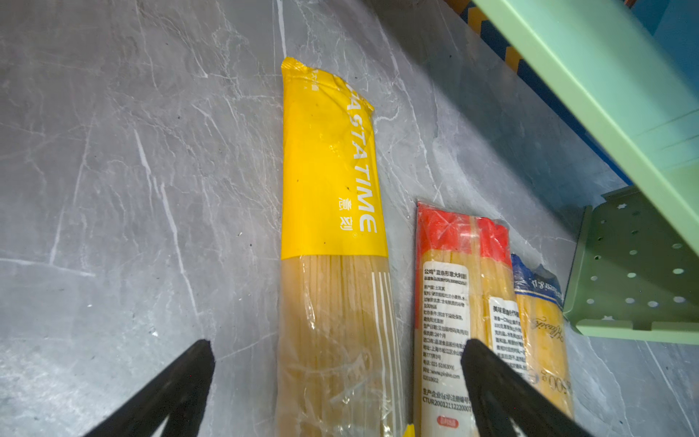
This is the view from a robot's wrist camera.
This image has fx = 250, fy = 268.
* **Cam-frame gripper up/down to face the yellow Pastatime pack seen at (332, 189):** Up
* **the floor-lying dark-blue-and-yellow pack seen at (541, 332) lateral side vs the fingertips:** Right
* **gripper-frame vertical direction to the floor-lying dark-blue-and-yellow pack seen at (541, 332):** Down
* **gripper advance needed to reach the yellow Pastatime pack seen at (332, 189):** 3.9 inches
